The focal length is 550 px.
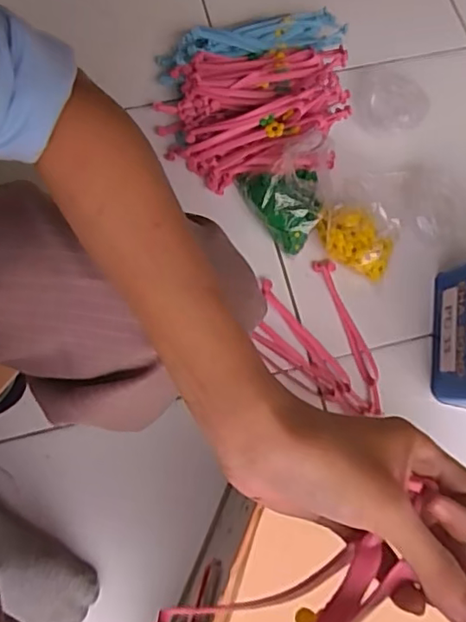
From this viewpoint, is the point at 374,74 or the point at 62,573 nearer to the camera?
the point at 62,573

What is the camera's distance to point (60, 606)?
61.3cm

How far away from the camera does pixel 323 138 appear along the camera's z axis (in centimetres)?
69.1

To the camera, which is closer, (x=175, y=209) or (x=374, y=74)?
(x=175, y=209)

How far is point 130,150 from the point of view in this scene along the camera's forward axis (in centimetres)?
28.1

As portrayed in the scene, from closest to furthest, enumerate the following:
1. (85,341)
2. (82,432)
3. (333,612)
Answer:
(333,612) < (85,341) < (82,432)

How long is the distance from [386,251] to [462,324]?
0.121 meters

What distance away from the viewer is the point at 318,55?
2.177ft

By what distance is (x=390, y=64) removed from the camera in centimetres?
79.1

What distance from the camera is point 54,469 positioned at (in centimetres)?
66.8

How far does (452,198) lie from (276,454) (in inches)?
24.66

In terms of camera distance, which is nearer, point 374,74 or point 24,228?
point 24,228

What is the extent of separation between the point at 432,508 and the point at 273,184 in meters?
0.486

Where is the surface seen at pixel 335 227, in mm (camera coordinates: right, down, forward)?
(130, -112, 713)

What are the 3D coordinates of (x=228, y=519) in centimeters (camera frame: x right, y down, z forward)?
(-0.9, 20.6, 62.5)

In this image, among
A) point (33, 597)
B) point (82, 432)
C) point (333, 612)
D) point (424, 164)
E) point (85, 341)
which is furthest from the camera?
point (424, 164)

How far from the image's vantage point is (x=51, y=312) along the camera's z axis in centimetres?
32.6

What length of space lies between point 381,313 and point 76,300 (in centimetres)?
72.0

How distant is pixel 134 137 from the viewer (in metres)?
0.283

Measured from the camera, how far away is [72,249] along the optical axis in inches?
12.65

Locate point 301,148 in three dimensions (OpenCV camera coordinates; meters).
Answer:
(0.089, -0.215, 0.703)

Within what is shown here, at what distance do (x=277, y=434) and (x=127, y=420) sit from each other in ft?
0.488

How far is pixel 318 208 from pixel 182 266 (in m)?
0.456
